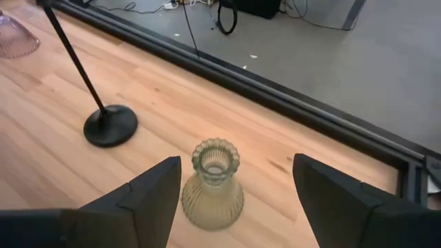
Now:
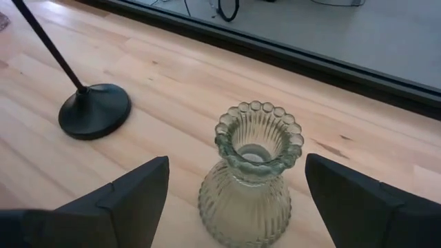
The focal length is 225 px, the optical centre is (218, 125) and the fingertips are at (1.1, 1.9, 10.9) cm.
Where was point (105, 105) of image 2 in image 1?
[119, 123]
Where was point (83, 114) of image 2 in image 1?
[103, 128]
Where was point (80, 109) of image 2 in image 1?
[101, 124]
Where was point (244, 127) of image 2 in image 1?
[210, 153]
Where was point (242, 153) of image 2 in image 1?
[208, 167]
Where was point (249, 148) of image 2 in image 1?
[213, 164]
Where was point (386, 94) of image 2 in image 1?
[325, 129]
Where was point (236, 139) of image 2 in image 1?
[204, 159]
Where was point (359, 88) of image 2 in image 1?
[309, 123]
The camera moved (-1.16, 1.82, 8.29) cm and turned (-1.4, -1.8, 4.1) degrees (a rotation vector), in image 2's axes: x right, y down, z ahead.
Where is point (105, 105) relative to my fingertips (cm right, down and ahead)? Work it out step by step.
Same point in image 1: (119, 123)
Lens distortion: small
With the camera's turn undone = (119, 123) rotated by (1.4, 1.8, -4.1) degrees = (127, 124)
Parallax in x = 127 − 105 = 22 px
Pixels from centre = 127 − 218 = -91 px
Depth = (focal length × move right − pixels from centre × move ahead) ÷ parallax = (225 × (-1.16) − (-91) × 8.29) ÷ 22 = (-261 − (-754.39)) ÷ 22 = 493.39 ÷ 22 = 22.4 cm
Right of the camera ≈ -11.4 cm
Down from the camera ≈ -2.0 cm
From the fingertips = (right, down, depth) − fingertips = (-11.4, -2.0, 22.4) − (1.1, 1.9, 10.9) = (-12.5, -3.9, 11.5) cm
Between the fingers? no
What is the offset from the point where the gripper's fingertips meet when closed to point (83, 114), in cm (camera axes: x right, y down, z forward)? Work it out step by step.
Same point in image 1: (103, 128)
Lens distortion: small
With the camera's turn undone = (103, 128) rotated by (1.4, 1.8, -4.1) degrees = (112, 130)
Parallax in x = 112 − 83 = 29 px
Pixels from centre = 112 − 218 = -106 px
Depth = (focal length × move right − pixels from centre × move ahead) ÷ parallax = (225 × (-1.16) − (-106) × 8.29) ÷ 29 = (-261 − (-878.74)) ÷ 29 = 617.74 ÷ 29 = 21.3 cm
Right of the camera = (x − centre x) × depth ÷ focal length = (83 − 218) × 21.3 ÷ 225 = -12.8 cm
Down from the camera = (y − centre y) × depth ÷ focal length = (114 − 125) × 21.3 ÷ 225 = -1.0 cm
From the fingertips = (right, down, depth) − fingertips = (-12.8, -1.0, 21.3) − (1.1, 1.9, 10.9) = (-13.9, -2.9, 10.4) cm
Between the fingers? no
